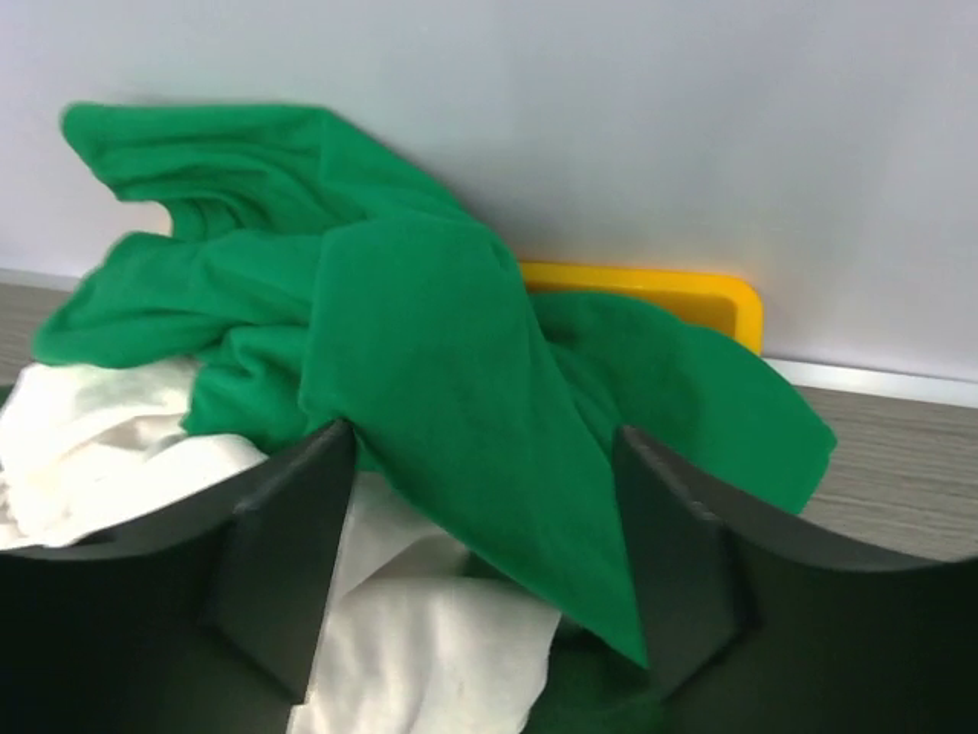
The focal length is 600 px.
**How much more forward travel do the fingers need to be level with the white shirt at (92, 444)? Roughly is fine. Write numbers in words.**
three centimetres

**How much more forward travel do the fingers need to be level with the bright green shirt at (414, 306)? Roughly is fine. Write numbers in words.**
four centimetres

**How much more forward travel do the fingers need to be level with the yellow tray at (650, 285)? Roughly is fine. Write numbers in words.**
thirteen centimetres

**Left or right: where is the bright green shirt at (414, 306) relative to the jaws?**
left

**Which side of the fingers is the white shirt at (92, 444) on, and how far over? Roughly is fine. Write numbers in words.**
thirteen centimetres to the left

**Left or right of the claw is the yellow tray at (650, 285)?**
right

